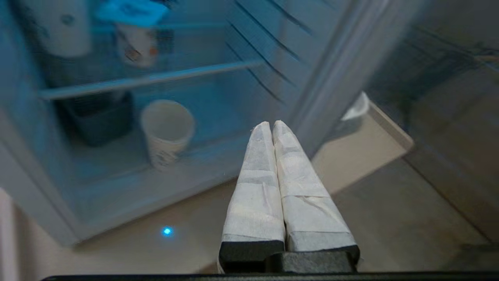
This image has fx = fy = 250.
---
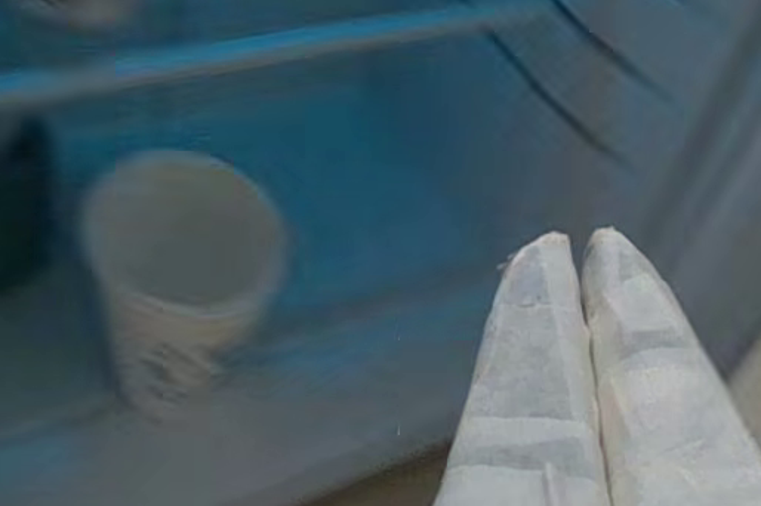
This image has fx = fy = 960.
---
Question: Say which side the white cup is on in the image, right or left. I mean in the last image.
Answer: Left

